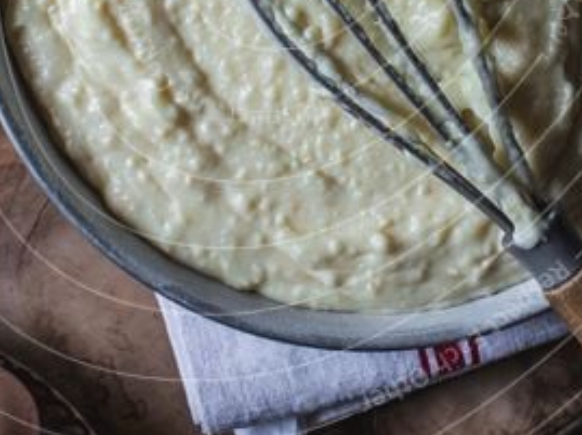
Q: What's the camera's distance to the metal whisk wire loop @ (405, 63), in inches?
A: around 33 inches
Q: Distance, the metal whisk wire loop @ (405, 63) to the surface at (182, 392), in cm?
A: around 15 centimeters
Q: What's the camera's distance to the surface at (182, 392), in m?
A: around 0.90 meters
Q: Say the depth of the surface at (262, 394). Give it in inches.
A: around 35 inches
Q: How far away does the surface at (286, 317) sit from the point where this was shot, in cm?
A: around 85 centimeters
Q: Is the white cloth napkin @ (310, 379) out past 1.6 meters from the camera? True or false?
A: false
